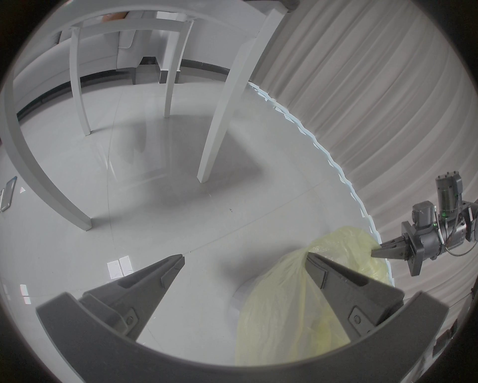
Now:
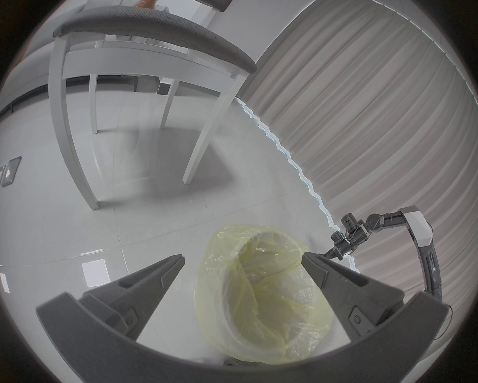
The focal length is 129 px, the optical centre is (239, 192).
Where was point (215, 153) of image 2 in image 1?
[235, 140]
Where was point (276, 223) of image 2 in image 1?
[314, 221]
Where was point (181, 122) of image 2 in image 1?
[190, 109]
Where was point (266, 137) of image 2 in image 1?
[286, 119]
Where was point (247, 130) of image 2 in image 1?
[266, 113]
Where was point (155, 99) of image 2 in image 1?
[157, 88]
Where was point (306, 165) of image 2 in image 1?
[334, 149]
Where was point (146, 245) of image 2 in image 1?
hidden
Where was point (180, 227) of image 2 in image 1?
[199, 243]
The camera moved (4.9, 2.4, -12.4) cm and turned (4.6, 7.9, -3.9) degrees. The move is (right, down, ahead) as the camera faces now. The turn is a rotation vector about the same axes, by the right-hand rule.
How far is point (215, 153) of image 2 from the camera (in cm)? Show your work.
Match in image 1: (235, 140)
Lens distortion: small
Corrected for the turn = (235, 140) rotated by (-4.6, -7.9, 3.9) degrees = (221, 150)
Shift in x = 221 - 215 = 6 px, too small to triangulate
Depth ≈ 70.2 cm
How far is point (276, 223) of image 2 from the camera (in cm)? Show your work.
Match in image 1: (314, 221)
Lens distortion: too large to triangulate
Depth ≈ 65.8 cm
